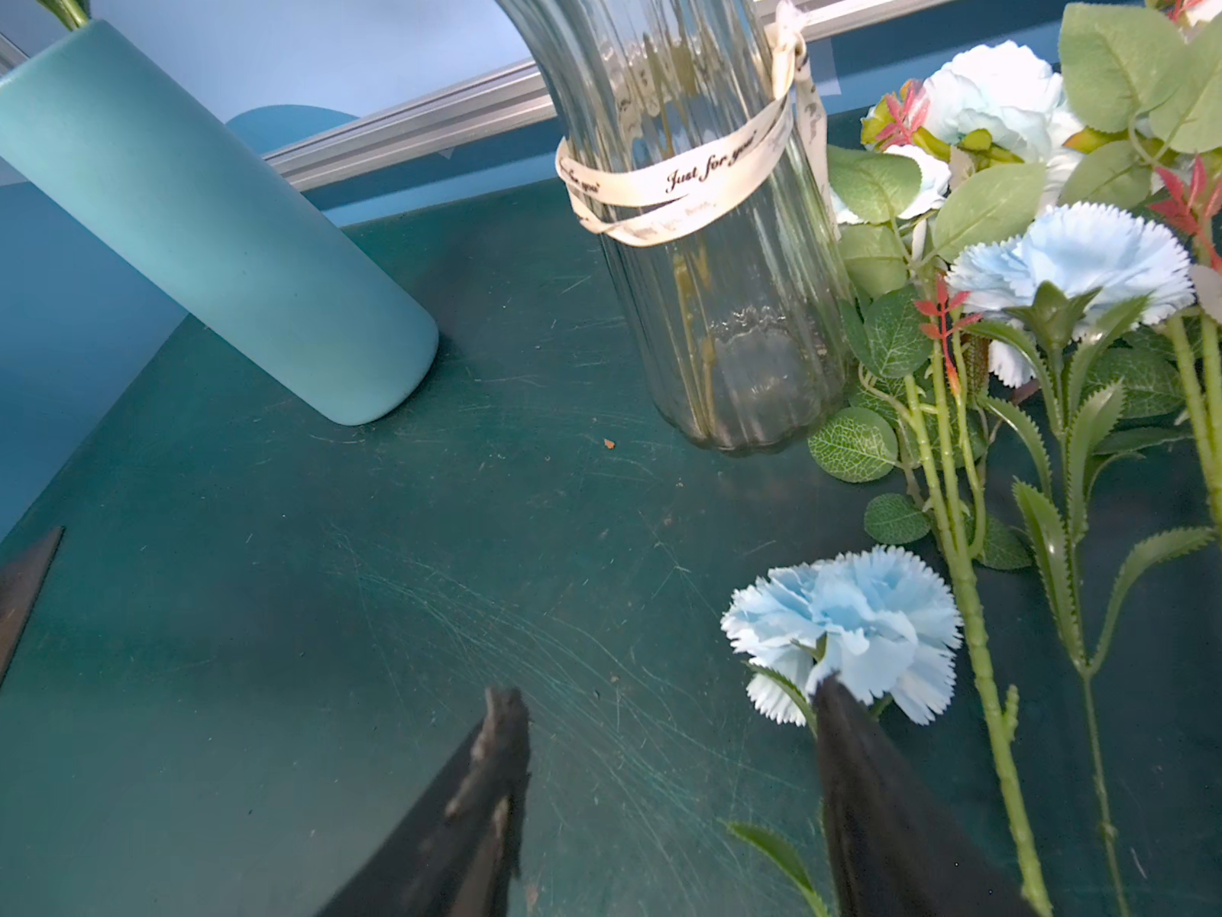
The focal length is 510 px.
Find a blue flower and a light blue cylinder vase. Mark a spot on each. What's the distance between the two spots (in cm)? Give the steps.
Blue flower: pixel (870, 603), depth ≈ 15.6 cm
Light blue cylinder vase: pixel (86, 119), depth ≈ 22.9 cm
Offset across the image ≈ 36.7 cm
Depth offset = 22.9 - 15.6 = 7.3 cm
Distance = √(offset across the image² + depth offset²) = √(36.7² + 7.3²) = 37.4 cm
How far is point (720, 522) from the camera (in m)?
0.243
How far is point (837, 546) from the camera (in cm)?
21.9
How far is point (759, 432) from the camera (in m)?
0.229
